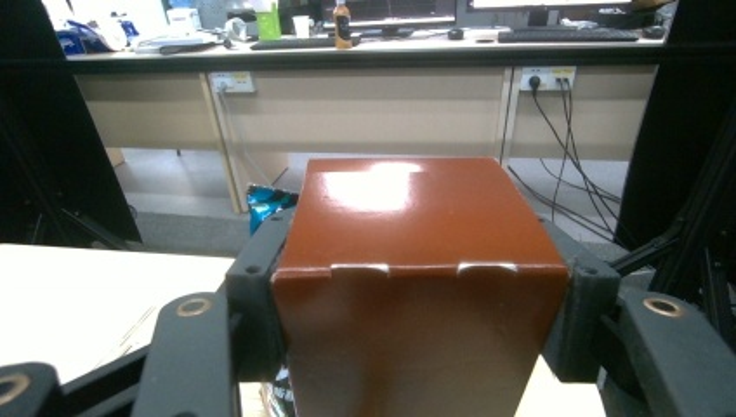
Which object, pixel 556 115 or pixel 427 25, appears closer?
pixel 556 115

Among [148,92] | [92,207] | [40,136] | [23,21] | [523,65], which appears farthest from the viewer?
[148,92]

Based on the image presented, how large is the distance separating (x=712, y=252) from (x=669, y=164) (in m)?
0.254

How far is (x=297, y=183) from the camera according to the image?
2.018 meters

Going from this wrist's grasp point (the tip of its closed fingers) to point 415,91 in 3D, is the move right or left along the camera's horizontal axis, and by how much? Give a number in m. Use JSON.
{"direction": "right", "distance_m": 0.172}

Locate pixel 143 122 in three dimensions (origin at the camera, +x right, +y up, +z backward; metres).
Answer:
(-0.994, 0.383, -1.662)

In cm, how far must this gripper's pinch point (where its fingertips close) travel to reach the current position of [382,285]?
5.2

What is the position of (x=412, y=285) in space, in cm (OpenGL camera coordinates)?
(0.7, -1.2, -6.1)

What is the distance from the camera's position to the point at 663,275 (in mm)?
1098

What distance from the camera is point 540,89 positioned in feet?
4.325

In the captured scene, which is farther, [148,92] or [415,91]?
[148,92]

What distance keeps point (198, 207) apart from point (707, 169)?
1955mm

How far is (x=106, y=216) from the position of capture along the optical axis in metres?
1.348

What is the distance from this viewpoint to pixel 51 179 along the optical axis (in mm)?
1270

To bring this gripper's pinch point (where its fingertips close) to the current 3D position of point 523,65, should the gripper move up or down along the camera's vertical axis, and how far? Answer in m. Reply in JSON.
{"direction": "up", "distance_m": 0.351}

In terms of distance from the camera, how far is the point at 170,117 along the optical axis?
162.4 cm

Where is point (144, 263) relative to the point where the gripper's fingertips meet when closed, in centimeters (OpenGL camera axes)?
(-30.3, -6.5, -38.4)

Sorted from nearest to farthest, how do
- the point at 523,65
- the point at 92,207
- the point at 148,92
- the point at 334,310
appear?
the point at 334,310, the point at 523,65, the point at 92,207, the point at 148,92

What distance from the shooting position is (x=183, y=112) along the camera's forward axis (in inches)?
63.00

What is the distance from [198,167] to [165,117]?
73.2cm

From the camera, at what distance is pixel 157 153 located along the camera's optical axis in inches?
101.40

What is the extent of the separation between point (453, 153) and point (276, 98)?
0.748 metres

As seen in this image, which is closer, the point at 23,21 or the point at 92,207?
the point at 23,21

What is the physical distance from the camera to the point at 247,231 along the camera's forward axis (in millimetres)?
1685

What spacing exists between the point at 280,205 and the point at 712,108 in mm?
1136

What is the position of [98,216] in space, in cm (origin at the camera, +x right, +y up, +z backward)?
(-97.0, -2.6, -134.9)
